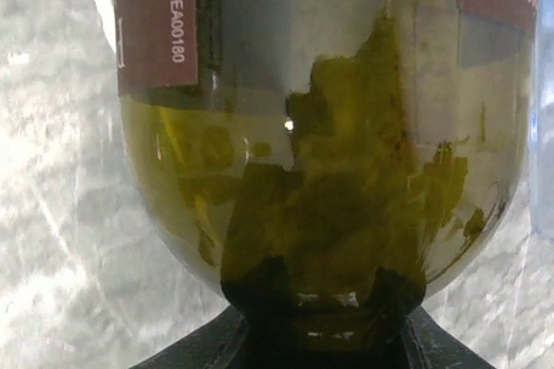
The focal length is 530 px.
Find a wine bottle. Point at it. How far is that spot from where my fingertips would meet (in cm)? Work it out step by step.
Where the fingertips would meet: pixel (336, 291), depth ~ 14.9 cm
Wine bottle: pixel (325, 51), depth ~ 6.8 cm
Ahead = object depth - fingertip depth = 6.8 - 14.9 = -8.1 cm
Right of the fingertips ~ 0.2 cm
Down from the fingertips ~ -4.1 cm
Total distance = sqrt(ahead**2 + right**2 + down**2) = sqrt((-8.1)**2 + 0.2**2 + (-4.1)**2) = 9.1 cm
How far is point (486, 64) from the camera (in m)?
0.076
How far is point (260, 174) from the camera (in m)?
0.073
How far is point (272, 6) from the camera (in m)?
0.066
